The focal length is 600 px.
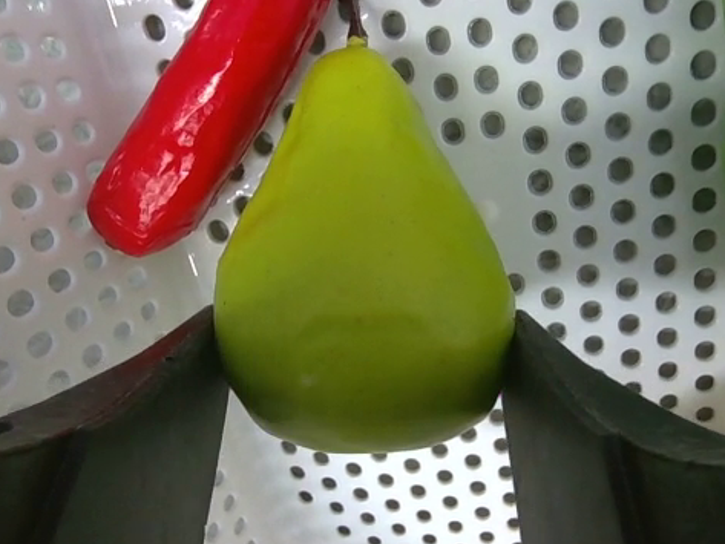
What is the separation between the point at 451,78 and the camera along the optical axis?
15.5 centimetres

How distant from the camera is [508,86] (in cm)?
15.3

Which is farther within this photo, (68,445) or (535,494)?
(535,494)

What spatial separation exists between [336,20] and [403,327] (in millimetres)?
86

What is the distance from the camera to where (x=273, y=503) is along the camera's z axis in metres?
0.227

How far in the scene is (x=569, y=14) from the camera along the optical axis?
0.144m

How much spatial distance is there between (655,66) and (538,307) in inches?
2.89

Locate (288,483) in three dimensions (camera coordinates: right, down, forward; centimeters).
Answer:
(-2.7, 7.7, 22.5)

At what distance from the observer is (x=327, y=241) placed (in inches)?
4.68

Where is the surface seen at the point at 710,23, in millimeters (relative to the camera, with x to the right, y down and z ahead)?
(85, -60, 140)

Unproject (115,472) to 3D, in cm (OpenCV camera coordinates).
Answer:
(-3.4, 2.7, 8.5)

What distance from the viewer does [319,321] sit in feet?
0.383

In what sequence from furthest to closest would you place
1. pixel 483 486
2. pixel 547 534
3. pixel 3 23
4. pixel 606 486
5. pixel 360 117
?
1. pixel 483 486
2. pixel 3 23
3. pixel 360 117
4. pixel 547 534
5. pixel 606 486

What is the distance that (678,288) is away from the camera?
16.9 cm

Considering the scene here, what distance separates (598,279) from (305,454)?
0.118m

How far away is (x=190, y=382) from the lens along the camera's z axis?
0.114 metres

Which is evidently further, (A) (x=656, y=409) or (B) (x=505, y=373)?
(B) (x=505, y=373)

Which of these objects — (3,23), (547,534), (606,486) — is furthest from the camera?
(3,23)

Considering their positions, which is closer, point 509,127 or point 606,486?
point 606,486

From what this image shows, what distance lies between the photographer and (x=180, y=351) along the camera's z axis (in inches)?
4.48

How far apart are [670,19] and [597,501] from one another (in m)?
0.120

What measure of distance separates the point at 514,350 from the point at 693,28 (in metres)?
0.092

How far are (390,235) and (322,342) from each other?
25mm
